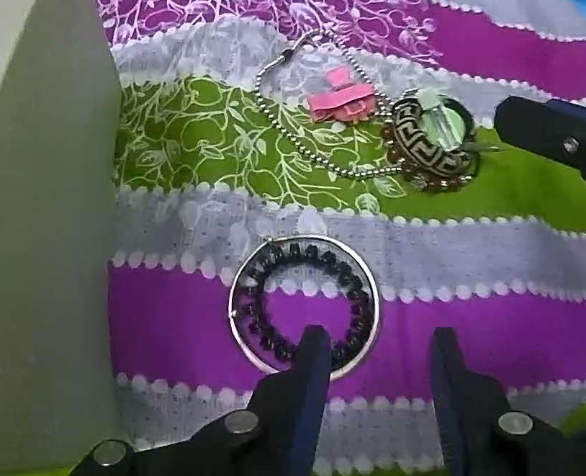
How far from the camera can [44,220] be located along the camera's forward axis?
0.390 feet

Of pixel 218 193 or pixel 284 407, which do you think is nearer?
pixel 284 407

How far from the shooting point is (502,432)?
69 mm

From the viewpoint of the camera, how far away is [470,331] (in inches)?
7.25

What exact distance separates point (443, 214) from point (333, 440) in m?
0.121

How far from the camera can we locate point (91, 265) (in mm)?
161

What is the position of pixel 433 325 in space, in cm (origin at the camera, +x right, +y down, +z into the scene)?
(6.1, 3.9, 18.6)

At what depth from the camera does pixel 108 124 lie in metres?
0.195

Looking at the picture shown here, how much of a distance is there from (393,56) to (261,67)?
8.6 centimetres

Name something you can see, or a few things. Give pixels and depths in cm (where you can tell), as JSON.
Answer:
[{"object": "pale green box", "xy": [31, 208], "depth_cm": 10.9}, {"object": "patterned bracelet", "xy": [427, 143]}, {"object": "striped cloth", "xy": [535, 57], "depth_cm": 27.6}, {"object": "silver bangle", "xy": [304, 309]}]

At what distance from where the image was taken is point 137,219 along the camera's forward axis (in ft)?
0.633

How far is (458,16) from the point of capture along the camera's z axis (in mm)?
276

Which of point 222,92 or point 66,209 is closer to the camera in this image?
point 66,209

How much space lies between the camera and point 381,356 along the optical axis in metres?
0.179

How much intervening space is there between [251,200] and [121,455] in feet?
0.450

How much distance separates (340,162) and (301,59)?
75mm

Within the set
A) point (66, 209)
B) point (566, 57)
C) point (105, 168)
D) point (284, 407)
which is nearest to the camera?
point (284, 407)

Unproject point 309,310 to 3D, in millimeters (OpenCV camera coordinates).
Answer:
(6, 30, 185)
